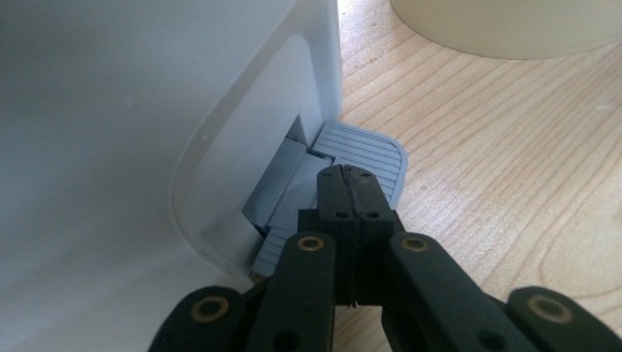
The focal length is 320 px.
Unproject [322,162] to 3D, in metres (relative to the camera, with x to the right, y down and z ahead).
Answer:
(0.004, -0.006, 0.128)

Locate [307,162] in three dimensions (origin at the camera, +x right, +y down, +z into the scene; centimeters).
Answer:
(-0.2, -0.6, 12.8)

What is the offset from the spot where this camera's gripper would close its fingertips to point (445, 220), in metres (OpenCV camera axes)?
(0.042, 0.010, 0.008)

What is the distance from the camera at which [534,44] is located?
0.145 meters

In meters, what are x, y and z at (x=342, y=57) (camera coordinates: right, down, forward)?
(0.017, -0.065, 0.174)

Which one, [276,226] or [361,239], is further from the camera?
[276,226]

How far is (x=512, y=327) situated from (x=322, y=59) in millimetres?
89

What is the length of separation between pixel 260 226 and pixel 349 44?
0.125m

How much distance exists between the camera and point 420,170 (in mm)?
134

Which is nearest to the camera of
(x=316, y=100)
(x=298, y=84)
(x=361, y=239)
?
(x=361, y=239)

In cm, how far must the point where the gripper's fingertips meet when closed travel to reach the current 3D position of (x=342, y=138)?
3.0

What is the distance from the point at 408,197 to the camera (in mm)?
129

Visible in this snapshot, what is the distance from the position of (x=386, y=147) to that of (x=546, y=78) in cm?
8.5

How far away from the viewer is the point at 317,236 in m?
0.072

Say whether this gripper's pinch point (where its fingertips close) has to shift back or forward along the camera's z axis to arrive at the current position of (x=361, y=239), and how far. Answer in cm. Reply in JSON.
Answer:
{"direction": "back", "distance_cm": 3.7}

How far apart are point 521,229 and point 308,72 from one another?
0.310ft

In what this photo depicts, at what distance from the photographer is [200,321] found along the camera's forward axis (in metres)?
0.052

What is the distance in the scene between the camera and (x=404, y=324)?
0.067 meters

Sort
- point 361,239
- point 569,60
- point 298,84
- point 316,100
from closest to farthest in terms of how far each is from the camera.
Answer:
point 361,239 < point 298,84 < point 316,100 < point 569,60

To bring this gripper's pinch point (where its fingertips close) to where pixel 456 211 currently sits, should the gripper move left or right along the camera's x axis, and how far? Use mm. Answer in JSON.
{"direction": "right", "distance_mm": 47}

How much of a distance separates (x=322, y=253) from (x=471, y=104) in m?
0.117

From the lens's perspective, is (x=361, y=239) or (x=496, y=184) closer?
(x=361, y=239)

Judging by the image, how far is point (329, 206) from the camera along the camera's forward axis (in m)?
0.082

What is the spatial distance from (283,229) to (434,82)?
0.355 feet

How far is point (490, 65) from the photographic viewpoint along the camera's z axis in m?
0.154

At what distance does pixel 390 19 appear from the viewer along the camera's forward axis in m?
0.184

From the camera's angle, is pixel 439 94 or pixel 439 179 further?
pixel 439 94
